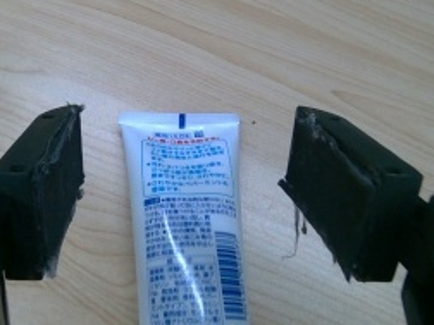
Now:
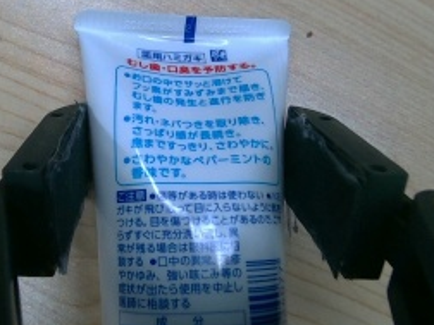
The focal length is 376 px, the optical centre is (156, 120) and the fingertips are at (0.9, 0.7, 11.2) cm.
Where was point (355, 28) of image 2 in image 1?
[281, 118]
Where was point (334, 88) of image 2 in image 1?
[271, 152]
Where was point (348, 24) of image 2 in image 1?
[276, 116]
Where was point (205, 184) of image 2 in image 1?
[191, 194]
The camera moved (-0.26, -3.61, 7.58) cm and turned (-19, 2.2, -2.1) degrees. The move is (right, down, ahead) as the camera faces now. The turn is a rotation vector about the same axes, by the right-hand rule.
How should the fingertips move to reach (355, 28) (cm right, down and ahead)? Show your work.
In image 1: (281, 118)
Lens distortion: small
Corrected for the turn = (281, 118) rotated by (19, -2.2, 2.1) degrees = (274, -6)
Shift in x = 274 - 355 = -81 px
Pixels from centre = 274 - 156 = 118 px
Depth = (focal length · move right - pixels from centre · move ahead) / shift = (376 · (-0.26) - 118 · 7.58) / (-81) = (-97.76 - 894.44) / (-81) = -992.2 / (-81) = 12.2 cm
Right of the camera = (x - centre x) · depth / focal length = (355 - 156) · 12.2 / 376 = 6.5 cm
Down from the camera = (y - centre y) · depth / focal length = (28 - 120) · 12.2 / 376 = -3.0 cm
Offset = (right, down, depth) - fingertips = (6.5, -3.0, 12.2) - (0.9, 0.7, 11.2) = (5.6, -3.7, 1.0) cm
Would closing now pinch that exact spot? no
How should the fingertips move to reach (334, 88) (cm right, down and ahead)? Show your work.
In image 1: (271, 152)
Lens distortion: small
Corrected for the turn = (271, 152) rotated by (19, -2.2, 2.1) degrees = (259, 30)
Shift in x = 259 - 334 = -75 px
Pixels from centre = 259 - 156 = 103 px
Depth = (focal length · move right - pixels from centre · move ahead) / shift = (376 · (-0.26) - 103 · 7.58) / (-75) = (-97.76 - 780.74) / (-75) = -878.5 / (-75) = 11.7 cm
Right of the camera = (x - centre x) · depth / focal length = (334 - 156) · 11.7 / 376 = 5.5 cm
Down from the camera = (y - centre y) · depth / focal length = (88 - 120) · 11.7 / 376 = -1.0 cm
Offset = (right, down, depth) - fingertips = (5.5, -1.0, 11.7) - (0.9, 0.7, 11.2) = (4.6, -1.7, 0.5) cm
Would closing now pinch that exact spot? maybe
